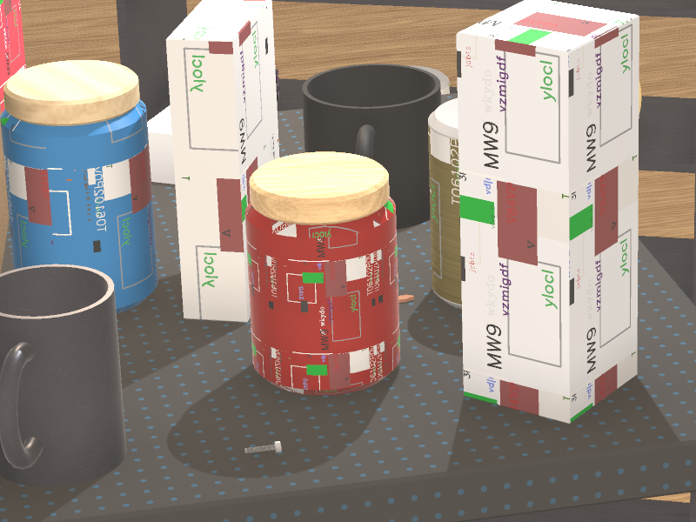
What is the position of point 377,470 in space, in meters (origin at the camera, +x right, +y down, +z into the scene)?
(0.015, 0.106, 1.356)

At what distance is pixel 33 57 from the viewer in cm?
440.0

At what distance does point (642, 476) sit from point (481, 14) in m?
3.204

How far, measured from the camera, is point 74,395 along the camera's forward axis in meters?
1.336

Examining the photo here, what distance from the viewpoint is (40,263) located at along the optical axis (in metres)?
1.533

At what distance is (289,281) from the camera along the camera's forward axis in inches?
55.60

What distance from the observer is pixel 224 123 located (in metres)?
1.489

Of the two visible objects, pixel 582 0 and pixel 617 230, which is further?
pixel 582 0

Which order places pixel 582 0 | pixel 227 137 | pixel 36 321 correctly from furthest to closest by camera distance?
pixel 582 0, pixel 227 137, pixel 36 321

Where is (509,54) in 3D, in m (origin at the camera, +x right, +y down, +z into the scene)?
(0.081, -0.103, 1.340)

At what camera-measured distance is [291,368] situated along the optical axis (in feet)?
4.699

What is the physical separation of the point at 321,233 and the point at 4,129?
0.226 metres

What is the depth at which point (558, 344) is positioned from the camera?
138.3 cm

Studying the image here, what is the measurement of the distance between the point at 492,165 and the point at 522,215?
0.097ft

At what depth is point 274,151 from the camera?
1572 millimetres

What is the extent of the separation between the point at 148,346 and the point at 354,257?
0.528 feet

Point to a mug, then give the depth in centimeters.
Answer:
(59, 376), 133.0 centimeters

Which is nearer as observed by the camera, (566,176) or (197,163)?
(566,176)
